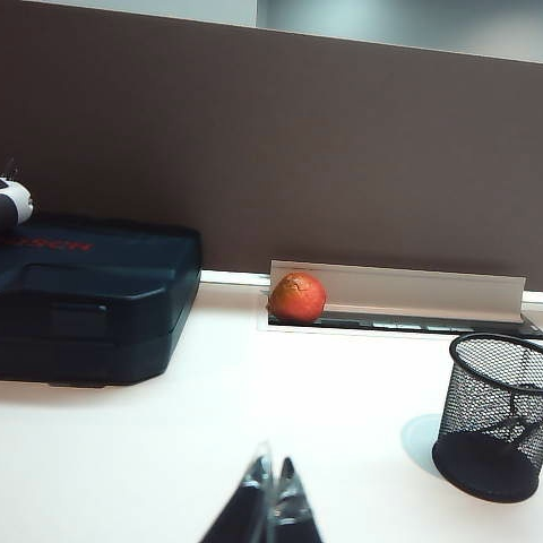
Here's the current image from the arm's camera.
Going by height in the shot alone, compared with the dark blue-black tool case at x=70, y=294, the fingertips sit lower.
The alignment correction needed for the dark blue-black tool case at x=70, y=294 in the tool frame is 8.2 in to the left and 5.9 in down.
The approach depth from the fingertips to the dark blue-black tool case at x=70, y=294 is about 12.2 in.
